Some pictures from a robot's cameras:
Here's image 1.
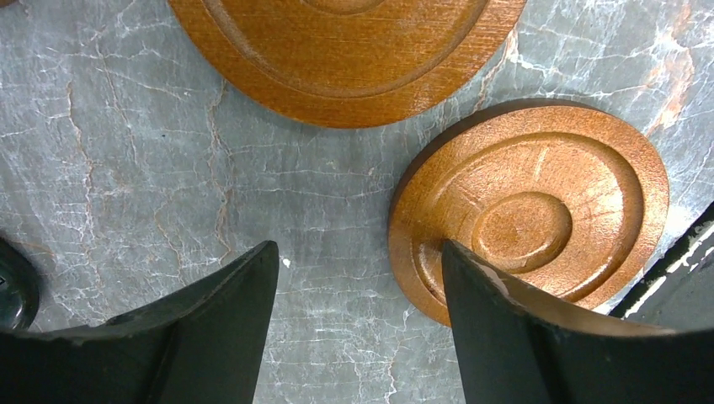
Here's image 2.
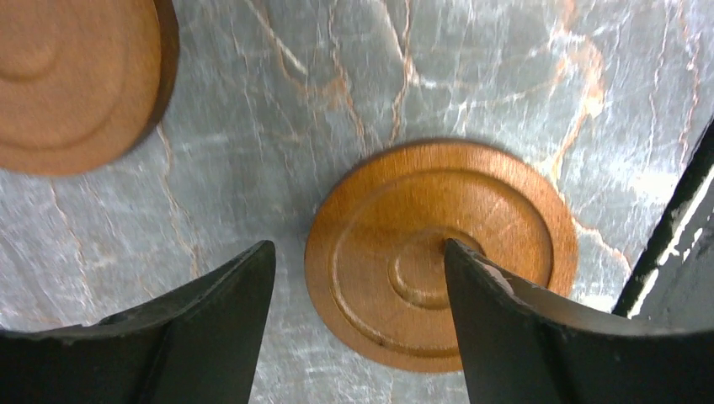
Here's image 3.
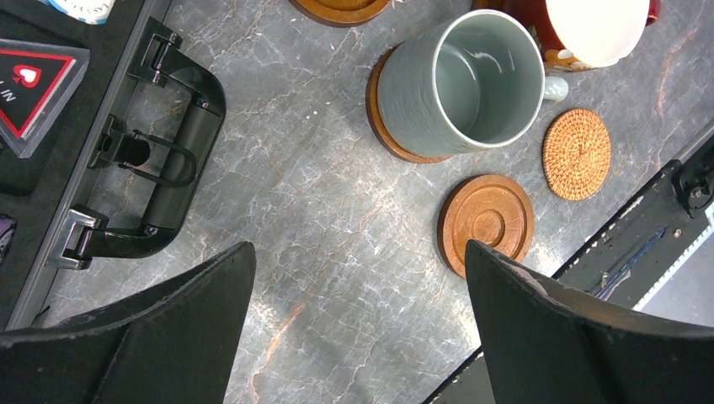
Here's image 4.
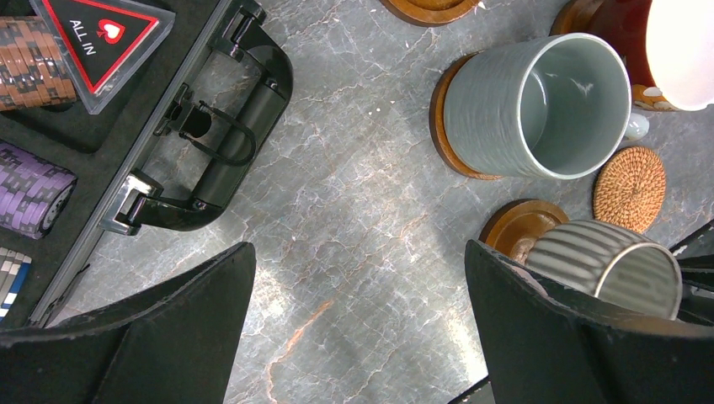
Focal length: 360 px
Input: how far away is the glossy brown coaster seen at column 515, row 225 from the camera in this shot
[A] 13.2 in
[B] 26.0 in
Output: [A] 13.2 in
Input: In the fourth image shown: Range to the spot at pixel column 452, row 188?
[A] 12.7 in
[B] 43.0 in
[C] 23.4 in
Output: [A] 12.7 in
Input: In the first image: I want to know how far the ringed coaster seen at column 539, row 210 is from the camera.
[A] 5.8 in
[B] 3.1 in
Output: [A] 5.8 in
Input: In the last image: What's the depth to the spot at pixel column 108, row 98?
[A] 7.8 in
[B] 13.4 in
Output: [A] 7.8 in
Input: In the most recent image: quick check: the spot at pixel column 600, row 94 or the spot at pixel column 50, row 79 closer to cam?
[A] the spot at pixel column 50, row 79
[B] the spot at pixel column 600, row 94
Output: [A] the spot at pixel column 50, row 79
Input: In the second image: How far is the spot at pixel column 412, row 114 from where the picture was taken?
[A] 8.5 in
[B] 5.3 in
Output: [B] 5.3 in
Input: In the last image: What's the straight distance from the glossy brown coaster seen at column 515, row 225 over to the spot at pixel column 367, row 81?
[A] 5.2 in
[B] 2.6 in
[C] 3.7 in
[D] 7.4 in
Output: [D] 7.4 in
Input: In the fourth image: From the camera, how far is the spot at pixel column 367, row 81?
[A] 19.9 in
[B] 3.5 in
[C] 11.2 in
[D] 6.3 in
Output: [C] 11.2 in
